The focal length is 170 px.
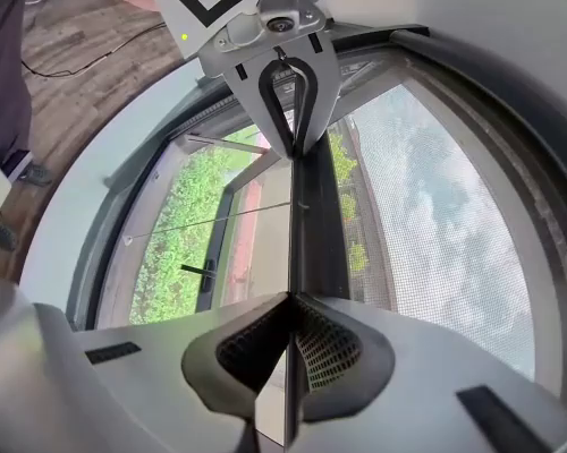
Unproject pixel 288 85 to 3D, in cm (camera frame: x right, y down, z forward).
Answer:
(0.9, -35.7, 35.1)

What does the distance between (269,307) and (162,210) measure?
59.9 centimetres

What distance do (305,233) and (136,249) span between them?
0.539 meters

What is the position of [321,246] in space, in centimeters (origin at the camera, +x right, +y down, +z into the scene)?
(2.7, 1.4, 11.8)

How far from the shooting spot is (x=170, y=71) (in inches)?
49.41

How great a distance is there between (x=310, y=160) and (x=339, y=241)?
0.080 metres

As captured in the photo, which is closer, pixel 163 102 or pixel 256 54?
pixel 256 54

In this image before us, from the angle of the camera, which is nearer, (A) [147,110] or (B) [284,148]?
(B) [284,148]

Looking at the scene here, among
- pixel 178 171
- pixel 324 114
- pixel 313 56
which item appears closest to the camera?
pixel 313 56

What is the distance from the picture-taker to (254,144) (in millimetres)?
553

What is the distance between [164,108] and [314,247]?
196.9 cm

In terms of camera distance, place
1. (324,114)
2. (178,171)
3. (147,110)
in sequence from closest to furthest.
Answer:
1. (324,114)
2. (178,171)
3. (147,110)

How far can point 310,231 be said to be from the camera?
0.125 metres

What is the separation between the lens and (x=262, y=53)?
0.311 ft

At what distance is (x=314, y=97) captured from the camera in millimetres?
116

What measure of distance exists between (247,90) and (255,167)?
0.523 meters

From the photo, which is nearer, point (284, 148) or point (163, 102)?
point (284, 148)

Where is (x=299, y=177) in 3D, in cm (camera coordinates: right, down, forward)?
(1.4, -4.3, 14.6)

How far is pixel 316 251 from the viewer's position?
11.8cm

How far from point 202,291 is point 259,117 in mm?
605

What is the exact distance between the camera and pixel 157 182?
484mm

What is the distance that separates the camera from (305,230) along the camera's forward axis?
0.127m

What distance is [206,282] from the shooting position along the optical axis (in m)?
0.573
